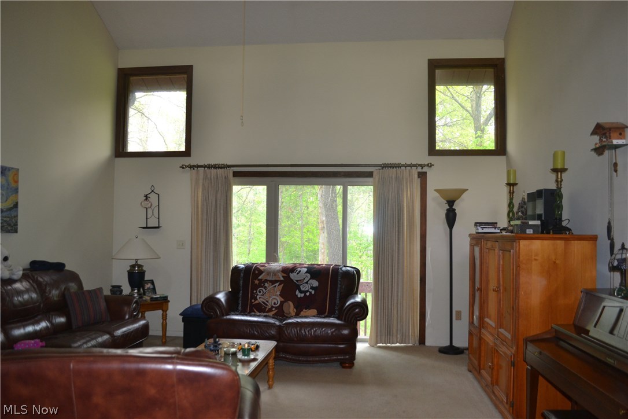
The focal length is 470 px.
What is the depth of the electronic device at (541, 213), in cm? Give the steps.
Endpoints: (543, 188), (542, 233)
Physical size ≈ 36.2 cm
Size in pixels = sqrt((543 - 542)^2 + (233 - 188)^2) = 45 px
Distance from the camera = focal length * physical size / size in pixels = 470 * 36.2 / 45 = 378.1 cm
